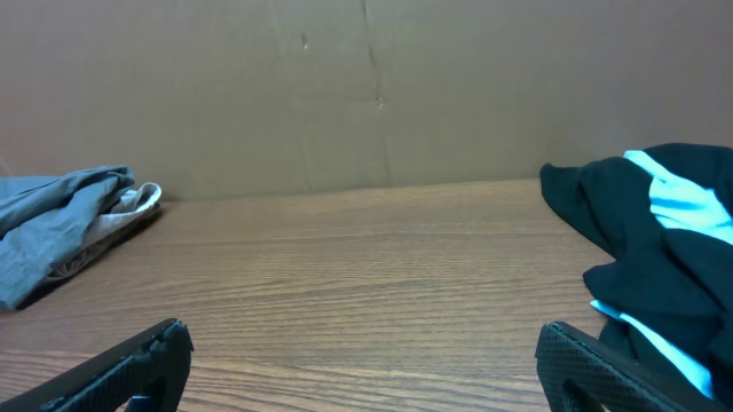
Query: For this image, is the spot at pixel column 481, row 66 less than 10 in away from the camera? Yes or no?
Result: No.
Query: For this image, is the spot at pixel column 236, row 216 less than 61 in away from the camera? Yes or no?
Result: Yes.
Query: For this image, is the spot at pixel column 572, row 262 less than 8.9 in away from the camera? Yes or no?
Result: No.
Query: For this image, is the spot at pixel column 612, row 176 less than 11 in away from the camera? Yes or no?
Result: No.
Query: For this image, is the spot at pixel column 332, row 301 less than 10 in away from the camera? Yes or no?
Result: No.
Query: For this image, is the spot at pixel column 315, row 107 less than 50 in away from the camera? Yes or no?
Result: Yes.
